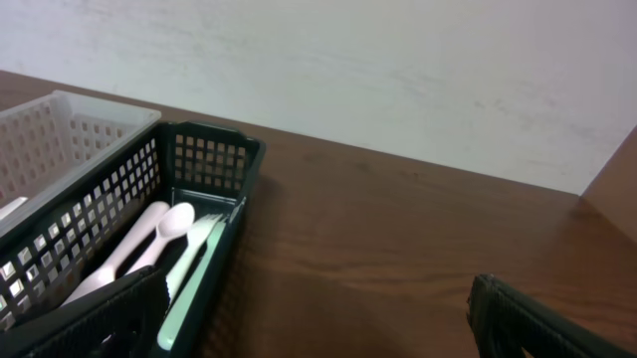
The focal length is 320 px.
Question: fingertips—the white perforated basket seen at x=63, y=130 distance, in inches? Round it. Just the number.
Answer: 16

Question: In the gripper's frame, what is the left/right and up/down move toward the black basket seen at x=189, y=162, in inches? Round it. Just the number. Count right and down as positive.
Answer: -6, 3

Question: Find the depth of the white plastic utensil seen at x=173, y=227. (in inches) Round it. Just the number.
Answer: 12

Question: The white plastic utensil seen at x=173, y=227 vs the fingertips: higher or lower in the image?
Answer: Higher

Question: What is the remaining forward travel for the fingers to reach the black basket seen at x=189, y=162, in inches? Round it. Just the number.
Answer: 11

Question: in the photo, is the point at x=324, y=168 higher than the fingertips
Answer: Yes

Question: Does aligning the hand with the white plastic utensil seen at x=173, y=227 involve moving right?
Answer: No

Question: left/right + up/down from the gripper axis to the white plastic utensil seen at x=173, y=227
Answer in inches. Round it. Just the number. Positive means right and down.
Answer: -5, 4

